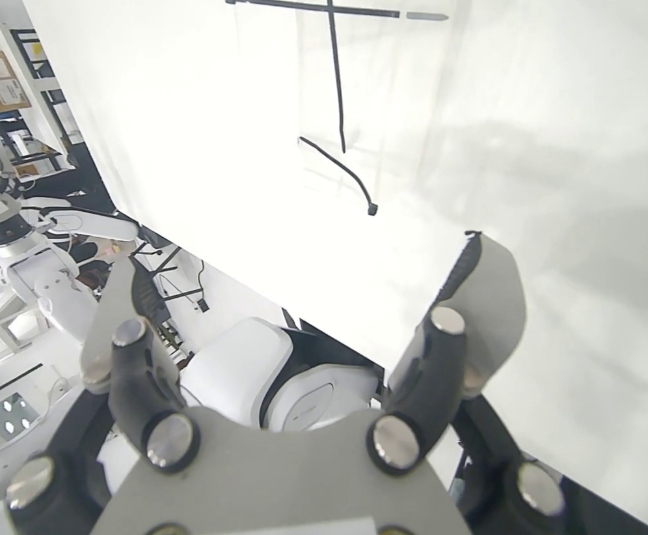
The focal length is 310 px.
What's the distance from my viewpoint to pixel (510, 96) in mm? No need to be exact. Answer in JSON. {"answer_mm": 124}
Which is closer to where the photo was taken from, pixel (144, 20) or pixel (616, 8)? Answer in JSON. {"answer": "pixel (616, 8)"}
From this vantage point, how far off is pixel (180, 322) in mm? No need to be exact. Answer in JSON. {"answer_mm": 4091}
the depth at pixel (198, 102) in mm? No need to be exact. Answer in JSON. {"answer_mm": 256}
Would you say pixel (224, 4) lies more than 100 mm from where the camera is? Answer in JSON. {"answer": true}
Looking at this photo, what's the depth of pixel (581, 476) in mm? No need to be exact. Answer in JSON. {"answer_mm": 198}
